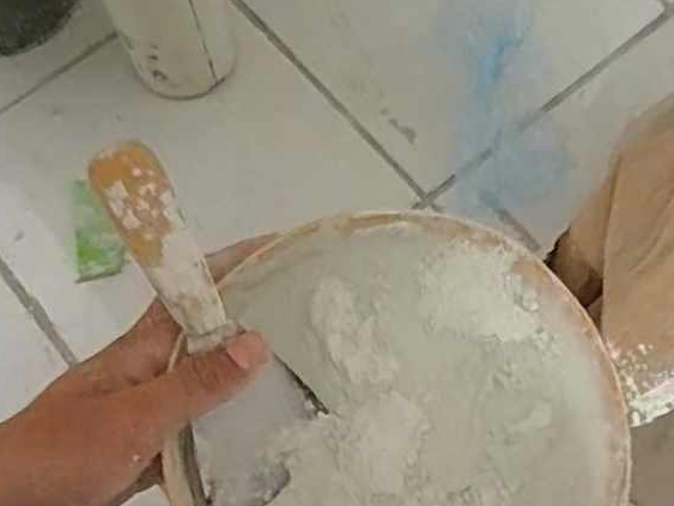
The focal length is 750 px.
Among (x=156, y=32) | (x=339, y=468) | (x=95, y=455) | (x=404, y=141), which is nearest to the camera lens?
(x=95, y=455)

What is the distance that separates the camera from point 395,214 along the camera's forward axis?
1.162 feet

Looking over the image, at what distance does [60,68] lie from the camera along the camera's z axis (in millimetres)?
676

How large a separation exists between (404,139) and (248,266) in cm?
35.0

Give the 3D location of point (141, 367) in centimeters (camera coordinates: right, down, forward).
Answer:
(-7.6, 4.5, 29.0)

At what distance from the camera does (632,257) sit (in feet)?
1.110

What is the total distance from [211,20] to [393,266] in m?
0.347

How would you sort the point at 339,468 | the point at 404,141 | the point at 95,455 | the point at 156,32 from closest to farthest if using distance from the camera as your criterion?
1. the point at 95,455
2. the point at 339,468
3. the point at 156,32
4. the point at 404,141

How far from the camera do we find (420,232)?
0.367 metres

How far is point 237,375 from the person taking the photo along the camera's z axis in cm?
29.5

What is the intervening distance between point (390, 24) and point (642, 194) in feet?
1.228

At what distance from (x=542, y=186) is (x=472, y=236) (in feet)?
0.759

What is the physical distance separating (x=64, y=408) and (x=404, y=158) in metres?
0.429

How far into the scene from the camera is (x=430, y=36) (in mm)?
657

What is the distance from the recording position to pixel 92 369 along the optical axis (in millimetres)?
287

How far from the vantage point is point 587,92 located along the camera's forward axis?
0.664 meters

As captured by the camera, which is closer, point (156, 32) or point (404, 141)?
point (156, 32)

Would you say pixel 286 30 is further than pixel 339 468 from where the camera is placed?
Yes

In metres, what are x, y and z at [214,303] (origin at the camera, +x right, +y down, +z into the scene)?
(-0.048, 0.020, 0.298)

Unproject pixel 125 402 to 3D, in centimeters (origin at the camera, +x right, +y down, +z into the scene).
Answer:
(-7.9, 5.6, 27.9)

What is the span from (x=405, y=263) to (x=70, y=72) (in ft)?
1.434

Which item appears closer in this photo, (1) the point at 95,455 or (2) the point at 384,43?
(1) the point at 95,455

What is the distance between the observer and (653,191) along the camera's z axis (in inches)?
13.59
